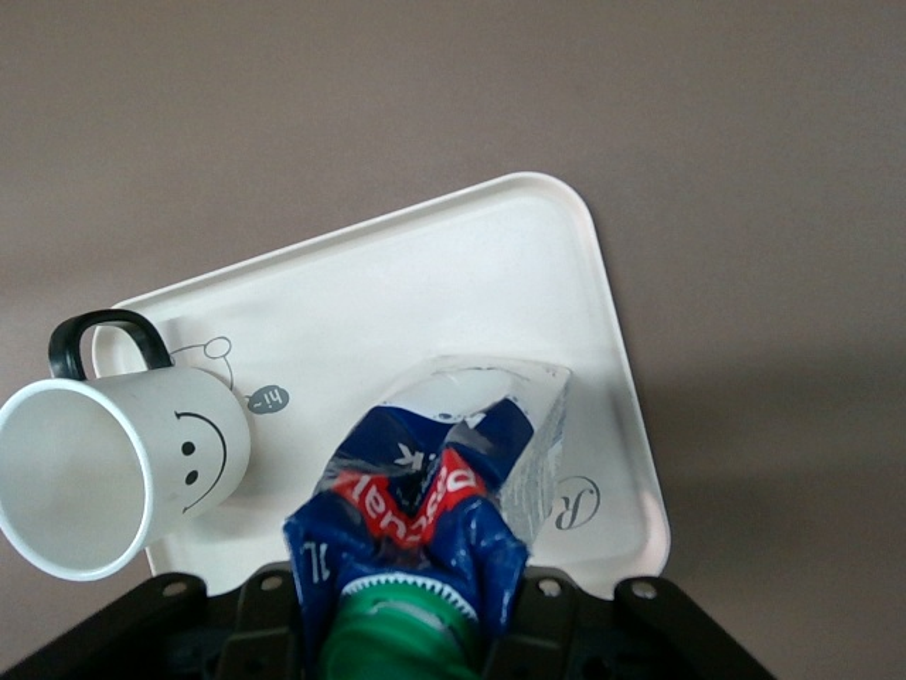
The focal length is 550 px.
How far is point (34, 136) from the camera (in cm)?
34.5
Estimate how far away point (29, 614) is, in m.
0.384
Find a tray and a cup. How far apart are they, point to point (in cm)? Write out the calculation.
Tray: pixel (489, 269), depth ~ 28.5 cm
Cup: pixel (111, 459), depth ~ 30.6 cm
Difference across the image ~ 23.5 cm
Depth difference = 30.6 - 28.5 = 2.1 cm
Distance = sqrt(difference across the image**2 + depth difference**2) = sqrt(23.5**2 + 2.1**2) = 23.6 cm
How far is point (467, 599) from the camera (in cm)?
10.5
